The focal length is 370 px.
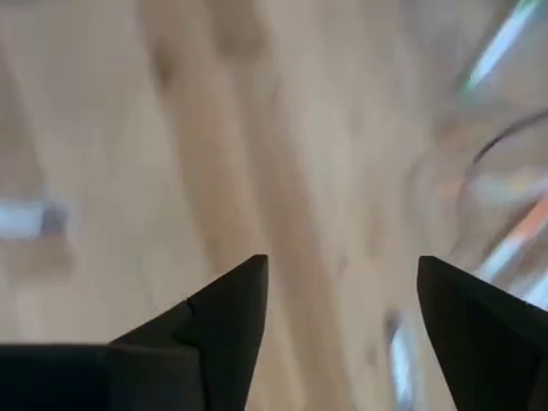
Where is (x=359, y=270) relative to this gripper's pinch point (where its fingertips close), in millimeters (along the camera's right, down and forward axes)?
(42, 28, 160)

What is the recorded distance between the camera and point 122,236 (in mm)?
268

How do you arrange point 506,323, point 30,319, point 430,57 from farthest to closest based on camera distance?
point 30,319 > point 430,57 > point 506,323

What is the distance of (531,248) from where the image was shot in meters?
0.253

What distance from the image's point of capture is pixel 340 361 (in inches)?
10.87

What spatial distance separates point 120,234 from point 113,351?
246 mm

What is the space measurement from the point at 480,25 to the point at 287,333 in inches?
10.15

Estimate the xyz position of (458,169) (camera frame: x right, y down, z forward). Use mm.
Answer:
(133, -26, 256)

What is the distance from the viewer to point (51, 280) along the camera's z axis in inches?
10.72

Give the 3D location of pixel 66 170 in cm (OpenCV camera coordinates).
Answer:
(-13.9, -2.3, 26.3)

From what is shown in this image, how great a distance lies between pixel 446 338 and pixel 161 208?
8.59 inches

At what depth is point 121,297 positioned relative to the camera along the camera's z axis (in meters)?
0.273

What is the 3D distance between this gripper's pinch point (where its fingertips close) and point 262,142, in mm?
166

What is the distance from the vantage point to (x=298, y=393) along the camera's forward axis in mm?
280

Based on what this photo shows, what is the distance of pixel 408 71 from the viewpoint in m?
0.249

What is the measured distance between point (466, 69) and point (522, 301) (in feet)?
0.741

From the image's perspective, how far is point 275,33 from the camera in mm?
250

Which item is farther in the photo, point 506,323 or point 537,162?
point 537,162

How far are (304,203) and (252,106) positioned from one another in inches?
2.97

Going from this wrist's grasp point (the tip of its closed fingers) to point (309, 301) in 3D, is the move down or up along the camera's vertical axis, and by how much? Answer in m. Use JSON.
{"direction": "down", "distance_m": 0.052}

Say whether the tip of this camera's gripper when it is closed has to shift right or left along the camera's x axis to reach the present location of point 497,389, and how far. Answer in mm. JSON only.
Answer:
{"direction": "right", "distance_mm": 21}

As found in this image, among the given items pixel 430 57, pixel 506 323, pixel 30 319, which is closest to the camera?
pixel 506 323

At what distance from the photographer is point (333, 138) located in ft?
0.844

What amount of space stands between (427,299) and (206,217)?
193mm

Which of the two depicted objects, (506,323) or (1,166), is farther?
(1,166)

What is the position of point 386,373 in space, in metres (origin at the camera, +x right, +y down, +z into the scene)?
(0.086, 0.129, 0.277)

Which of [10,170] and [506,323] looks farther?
[10,170]
